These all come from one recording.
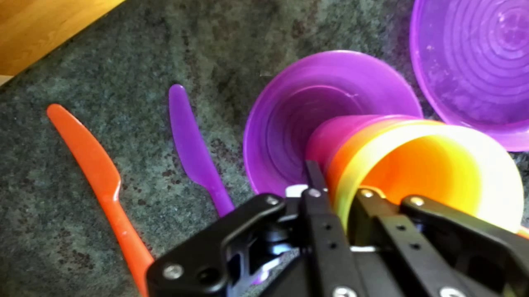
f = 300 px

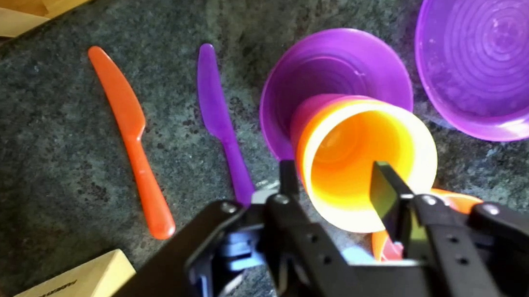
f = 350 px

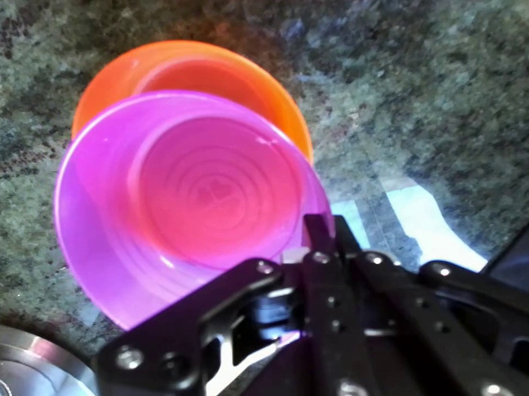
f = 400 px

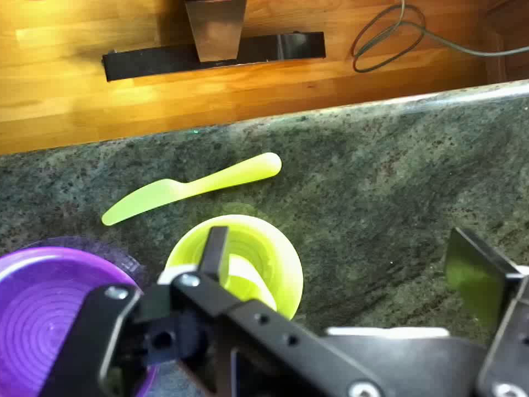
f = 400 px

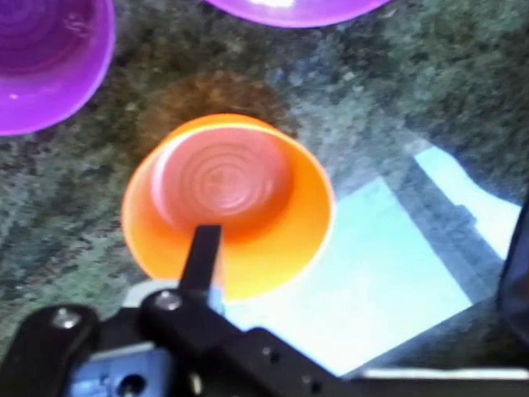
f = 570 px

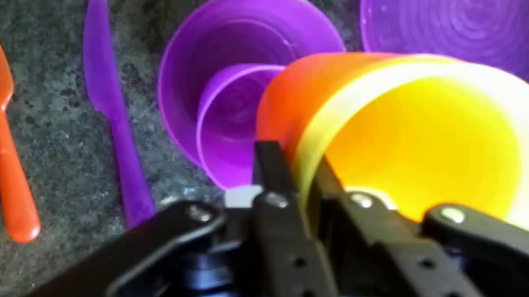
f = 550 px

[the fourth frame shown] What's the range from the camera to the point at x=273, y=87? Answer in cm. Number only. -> 129.6
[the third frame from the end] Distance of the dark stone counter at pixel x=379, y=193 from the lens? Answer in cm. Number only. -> 40.0
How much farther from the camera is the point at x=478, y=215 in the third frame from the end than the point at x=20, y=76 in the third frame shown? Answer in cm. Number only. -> 18.7
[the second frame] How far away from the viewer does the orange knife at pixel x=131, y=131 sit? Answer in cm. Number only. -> 29.8
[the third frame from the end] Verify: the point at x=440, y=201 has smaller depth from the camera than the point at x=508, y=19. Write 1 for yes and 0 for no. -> 1
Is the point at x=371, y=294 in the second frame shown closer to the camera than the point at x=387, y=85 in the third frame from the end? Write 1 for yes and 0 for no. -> 1
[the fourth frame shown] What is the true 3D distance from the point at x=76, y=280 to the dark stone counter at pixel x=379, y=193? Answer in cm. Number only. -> 30.0
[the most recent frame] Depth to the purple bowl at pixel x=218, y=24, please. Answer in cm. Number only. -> 36.2
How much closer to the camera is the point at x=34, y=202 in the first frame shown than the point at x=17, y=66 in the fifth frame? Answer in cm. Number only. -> 7.9
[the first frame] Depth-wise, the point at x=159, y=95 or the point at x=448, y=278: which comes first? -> point at x=448, y=278
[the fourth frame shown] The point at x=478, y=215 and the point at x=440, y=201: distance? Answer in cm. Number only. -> 4.4
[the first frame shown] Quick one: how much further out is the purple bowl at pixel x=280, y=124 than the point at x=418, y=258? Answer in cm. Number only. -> 14.7
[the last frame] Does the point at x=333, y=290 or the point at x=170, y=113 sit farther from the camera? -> point at x=170, y=113
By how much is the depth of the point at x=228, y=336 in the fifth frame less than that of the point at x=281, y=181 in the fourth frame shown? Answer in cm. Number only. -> 29.0
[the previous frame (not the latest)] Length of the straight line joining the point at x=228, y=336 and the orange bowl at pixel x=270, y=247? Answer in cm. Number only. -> 27.6
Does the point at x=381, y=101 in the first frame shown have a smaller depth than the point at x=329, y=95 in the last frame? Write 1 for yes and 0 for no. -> 0
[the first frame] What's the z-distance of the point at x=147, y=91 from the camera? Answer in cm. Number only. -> 22.3
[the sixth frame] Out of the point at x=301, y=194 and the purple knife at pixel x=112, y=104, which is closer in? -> point at x=301, y=194
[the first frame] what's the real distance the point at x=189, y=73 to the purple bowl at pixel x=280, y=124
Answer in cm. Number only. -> 7.8
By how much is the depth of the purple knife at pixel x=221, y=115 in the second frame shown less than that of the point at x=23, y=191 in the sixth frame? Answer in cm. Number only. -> 5.5
